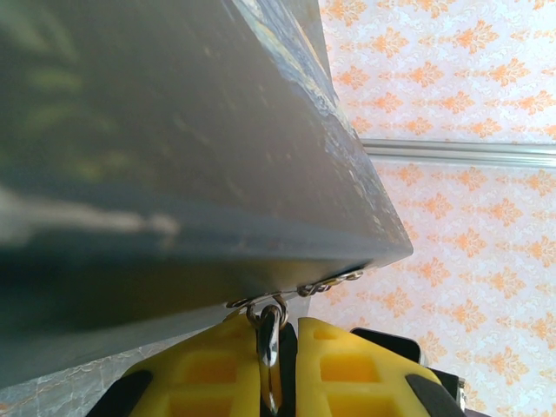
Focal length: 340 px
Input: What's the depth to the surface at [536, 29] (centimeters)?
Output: About 47.9 cm.
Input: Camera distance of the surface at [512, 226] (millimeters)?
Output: About 664 mm.
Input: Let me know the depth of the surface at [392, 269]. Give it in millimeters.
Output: About 693 mm.
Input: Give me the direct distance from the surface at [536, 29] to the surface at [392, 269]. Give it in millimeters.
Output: About 452 mm.
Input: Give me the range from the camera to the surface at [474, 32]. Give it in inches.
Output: About 19.7 in.
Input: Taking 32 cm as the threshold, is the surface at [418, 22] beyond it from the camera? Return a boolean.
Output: True
